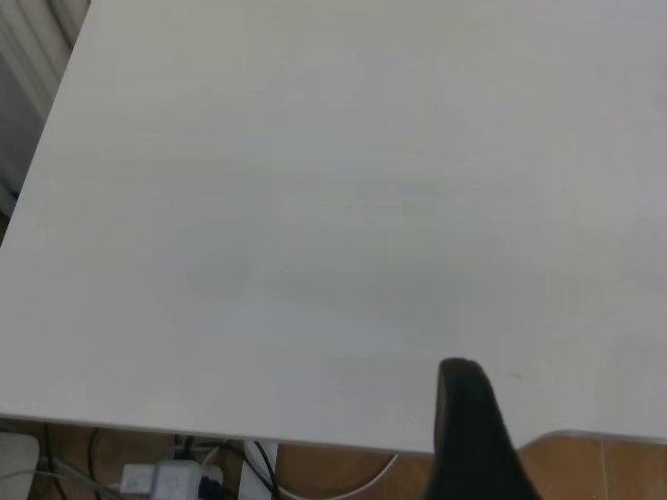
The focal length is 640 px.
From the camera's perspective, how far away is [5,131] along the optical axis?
3.491 feet

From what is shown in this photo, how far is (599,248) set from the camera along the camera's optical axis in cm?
52.4

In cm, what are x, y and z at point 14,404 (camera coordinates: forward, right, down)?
(46.8, -23.7, 10.7)

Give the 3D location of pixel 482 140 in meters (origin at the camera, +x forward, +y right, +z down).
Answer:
(0.574, 0.127, -0.106)

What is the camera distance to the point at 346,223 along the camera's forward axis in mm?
536

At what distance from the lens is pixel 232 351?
19.12 inches

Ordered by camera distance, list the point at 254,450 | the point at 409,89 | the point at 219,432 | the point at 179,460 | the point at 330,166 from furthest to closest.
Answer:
the point at 254,450
the point at 179,460
the point at 409,89
the point at 330,166
the point at 219,432

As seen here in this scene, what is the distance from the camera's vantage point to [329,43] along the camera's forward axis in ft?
2.062

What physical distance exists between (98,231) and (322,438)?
0.830 ft

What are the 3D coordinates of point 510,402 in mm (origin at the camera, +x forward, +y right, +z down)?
(467, 123, 106)

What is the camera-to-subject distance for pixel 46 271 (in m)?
0.517

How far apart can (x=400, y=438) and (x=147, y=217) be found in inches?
10.83

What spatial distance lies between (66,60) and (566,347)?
62.4 centimetres

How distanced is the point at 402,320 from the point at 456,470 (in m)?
0.412

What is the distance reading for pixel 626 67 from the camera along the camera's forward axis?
0.612 metres

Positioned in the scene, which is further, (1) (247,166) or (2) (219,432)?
(1) (247,166)

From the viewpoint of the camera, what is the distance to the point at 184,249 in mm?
526

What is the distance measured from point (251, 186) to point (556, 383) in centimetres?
29.3

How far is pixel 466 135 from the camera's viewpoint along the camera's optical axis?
577 mm

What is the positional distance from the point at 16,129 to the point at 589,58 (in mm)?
870

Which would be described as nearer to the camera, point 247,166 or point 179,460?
point 247,166

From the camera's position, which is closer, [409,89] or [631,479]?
[409,89]

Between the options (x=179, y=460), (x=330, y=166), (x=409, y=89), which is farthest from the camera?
(x=179, y=460)
